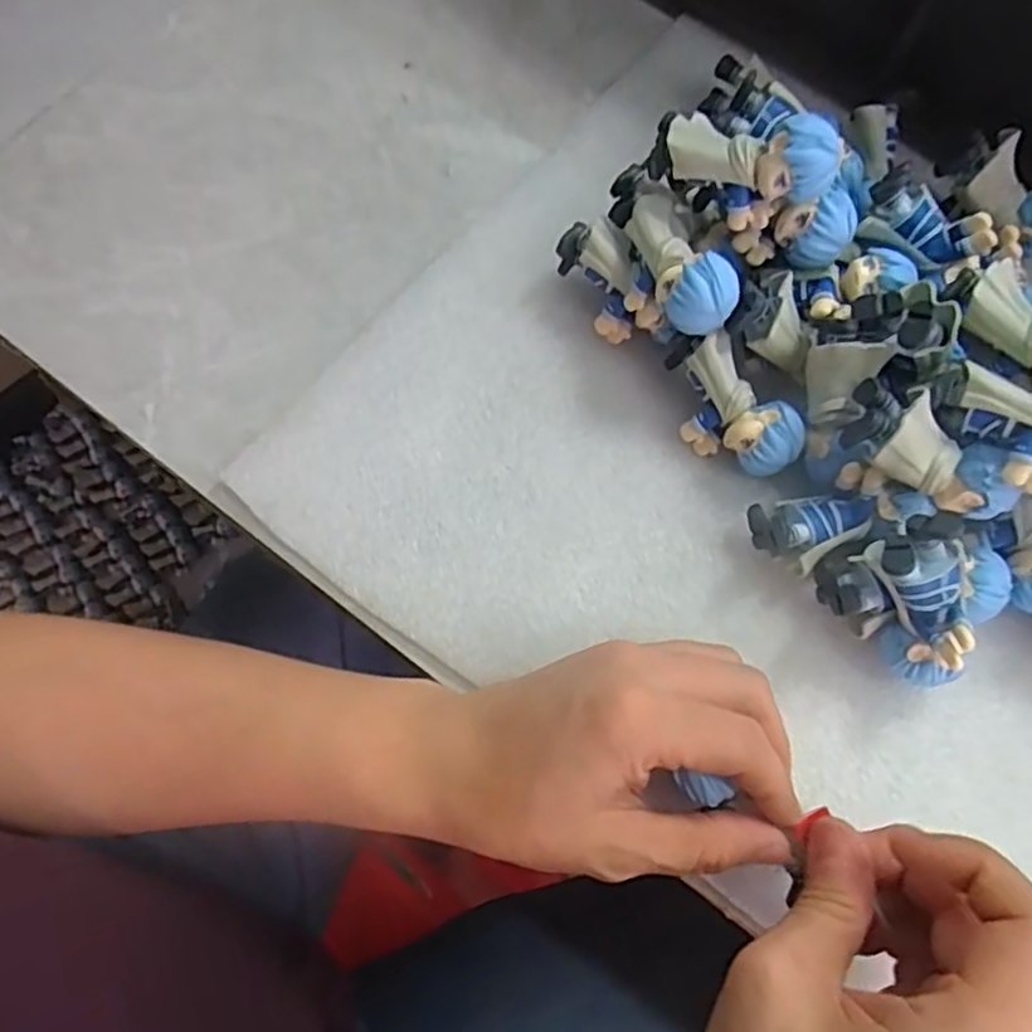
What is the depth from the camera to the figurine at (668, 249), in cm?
30.1
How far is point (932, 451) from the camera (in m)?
0.256
